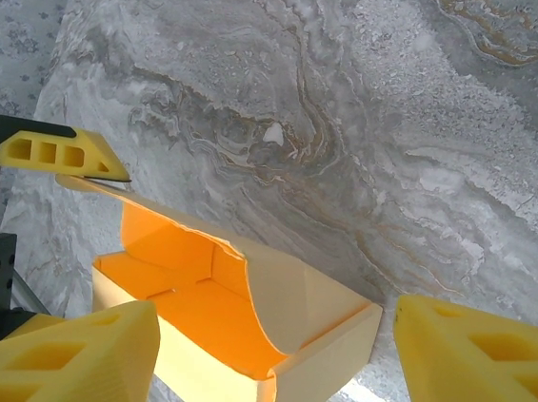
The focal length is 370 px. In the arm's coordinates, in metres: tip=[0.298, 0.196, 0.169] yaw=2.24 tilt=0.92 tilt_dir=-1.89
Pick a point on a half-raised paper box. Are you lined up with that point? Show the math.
Half-raised paper box: at (267, 306)
Going straight down, the gripper lands at: (435, 293)
Gap right in the image ≈ -0.031 m
Gap up in the image ≈ -0.001 m
Image right, in the arm's axes = (cos(yaw), sin(yaw)) = (cos(2.24), sin(2.24)) = (-0.620, 0.784)
Image up, in the arm's axes = (-sin(yaw), cos(yaw)) = (-0.784, -0.620)
Move = gap right * image right + gap up * image up = -0.031 * (-0.620, 0.784) + (-0.001) * (-0.784, -0.620) = (0.020, -0.024) m
New position = tip + move = (0.298, 0.196) + (0.020, -0.024) = (0.318, 0.172) m
Distance to move = sqrt(0.020^2 + (-0.024)^2) = 0.031 m
Lined up (within 0.02 m)? 0.031 >= 0.02, so no
